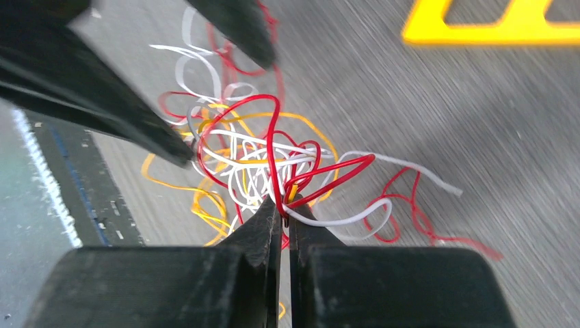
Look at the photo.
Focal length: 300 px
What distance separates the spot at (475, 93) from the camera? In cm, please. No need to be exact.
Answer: 21 centimeters
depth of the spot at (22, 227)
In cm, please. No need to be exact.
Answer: 46 centimeters
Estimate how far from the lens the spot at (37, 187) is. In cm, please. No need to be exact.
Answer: 43 centimeters
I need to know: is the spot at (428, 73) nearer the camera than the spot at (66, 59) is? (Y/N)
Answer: N
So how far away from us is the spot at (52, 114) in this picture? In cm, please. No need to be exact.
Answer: 12 centimeters
